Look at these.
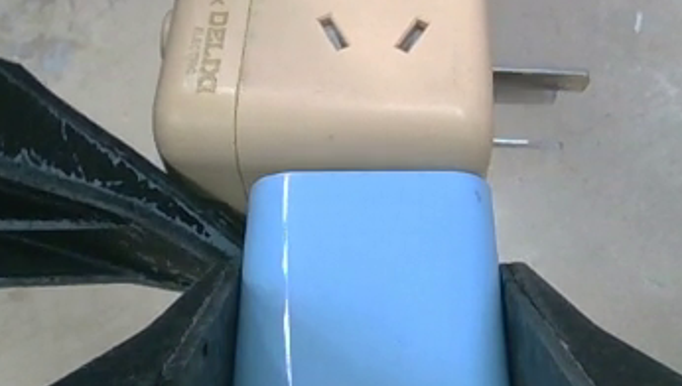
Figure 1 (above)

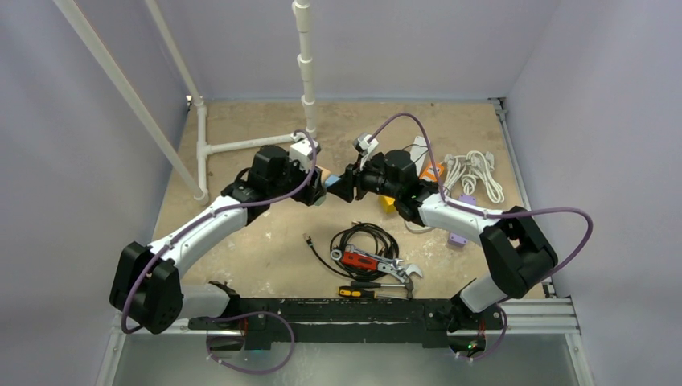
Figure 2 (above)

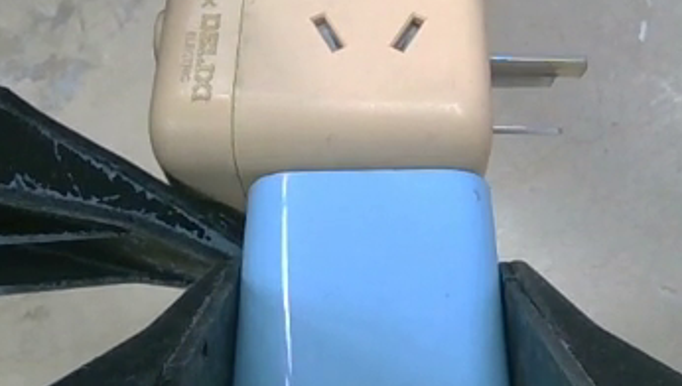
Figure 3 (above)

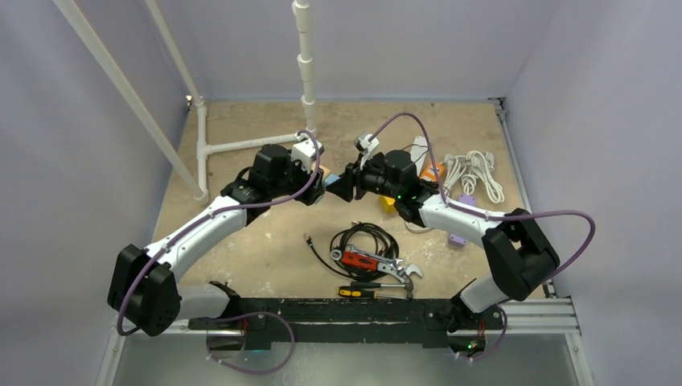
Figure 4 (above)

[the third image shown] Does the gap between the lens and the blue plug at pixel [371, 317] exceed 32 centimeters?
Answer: no
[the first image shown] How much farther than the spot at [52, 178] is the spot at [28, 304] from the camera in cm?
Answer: 26.1 centimeters more distance.
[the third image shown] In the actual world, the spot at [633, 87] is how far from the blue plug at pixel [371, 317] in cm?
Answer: Around 23.0 centimeters.
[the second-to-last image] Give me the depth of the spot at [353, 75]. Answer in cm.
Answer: Looks like 14.1 centimeters.
